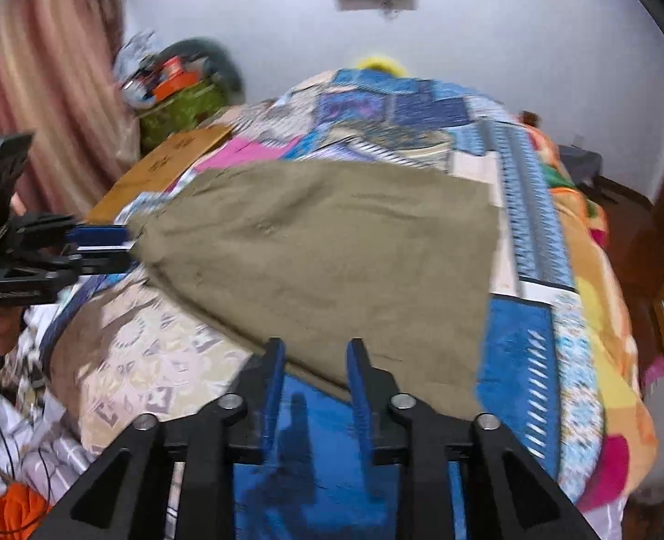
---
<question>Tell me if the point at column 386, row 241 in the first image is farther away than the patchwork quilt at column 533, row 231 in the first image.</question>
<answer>No.</answer>
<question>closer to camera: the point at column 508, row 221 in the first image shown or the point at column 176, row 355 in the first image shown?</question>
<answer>The point at column 176, row 355 in the first image shown.</answer>
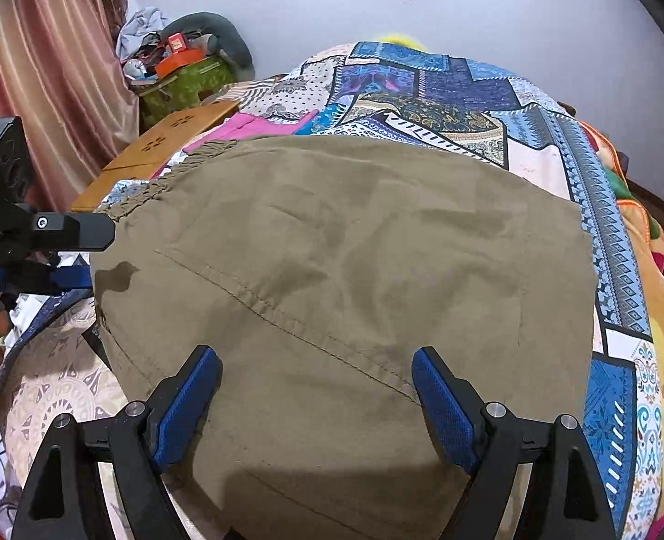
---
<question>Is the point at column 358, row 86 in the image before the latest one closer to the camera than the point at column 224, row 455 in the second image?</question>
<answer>No.</answer>
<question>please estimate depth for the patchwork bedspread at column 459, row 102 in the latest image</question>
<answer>17.3 inches.</answer>
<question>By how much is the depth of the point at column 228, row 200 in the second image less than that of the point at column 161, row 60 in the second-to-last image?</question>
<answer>40.6 inches.</answer>
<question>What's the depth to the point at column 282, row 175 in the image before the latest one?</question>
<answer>11.6 inches.</answer>
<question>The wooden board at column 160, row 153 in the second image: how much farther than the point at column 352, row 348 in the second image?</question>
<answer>17.8 inches.</answer>
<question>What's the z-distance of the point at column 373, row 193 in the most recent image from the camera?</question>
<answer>7.1 inches.</answer>
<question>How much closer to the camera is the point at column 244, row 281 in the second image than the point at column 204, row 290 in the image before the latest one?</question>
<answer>2.3 inches.</answer>
